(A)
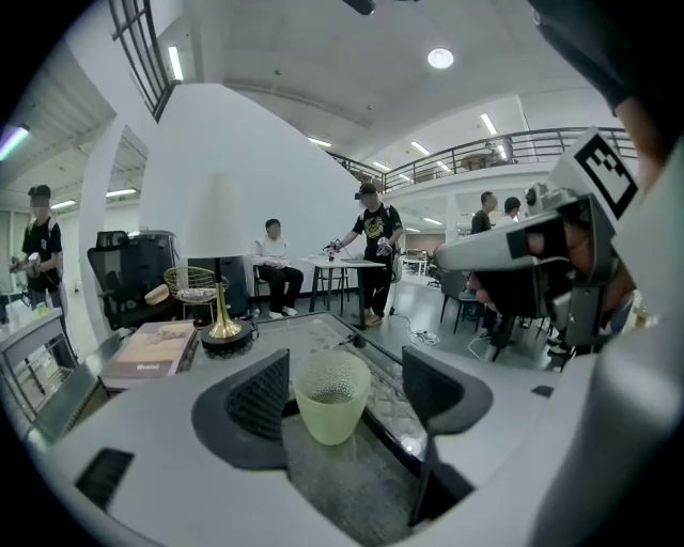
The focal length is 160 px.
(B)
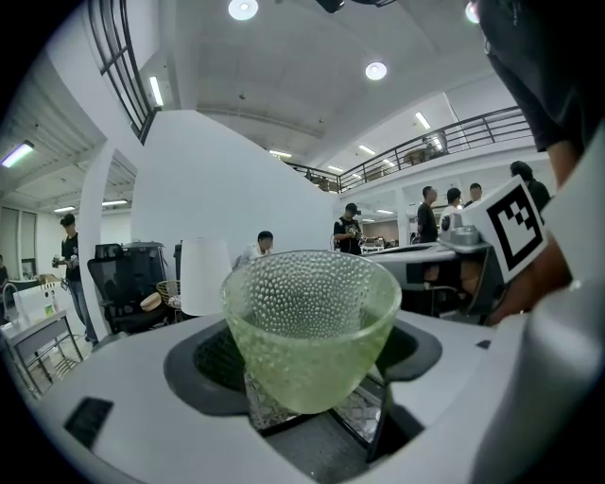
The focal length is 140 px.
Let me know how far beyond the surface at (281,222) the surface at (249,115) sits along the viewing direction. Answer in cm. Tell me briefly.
157 cm.
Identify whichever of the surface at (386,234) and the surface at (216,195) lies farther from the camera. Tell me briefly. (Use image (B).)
The farther one is the surface at (386,234).
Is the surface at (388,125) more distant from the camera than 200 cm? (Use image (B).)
Yes.
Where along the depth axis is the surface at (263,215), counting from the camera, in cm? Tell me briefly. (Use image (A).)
The camera is 216 cm from the surface at (263,215).
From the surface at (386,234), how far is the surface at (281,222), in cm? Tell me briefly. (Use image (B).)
~681 cm
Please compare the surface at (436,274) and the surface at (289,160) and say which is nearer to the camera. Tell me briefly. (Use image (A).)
Should be the surface at (289,160).
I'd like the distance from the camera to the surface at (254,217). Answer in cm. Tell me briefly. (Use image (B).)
Estimated at 247 cm.
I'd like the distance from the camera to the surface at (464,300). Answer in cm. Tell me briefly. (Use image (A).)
The depth is 153 cm.
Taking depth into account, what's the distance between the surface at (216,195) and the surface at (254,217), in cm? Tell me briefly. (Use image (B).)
Estimated: 76 cm.
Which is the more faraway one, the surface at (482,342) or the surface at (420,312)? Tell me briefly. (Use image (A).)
I'd go with the surface at (420,312).
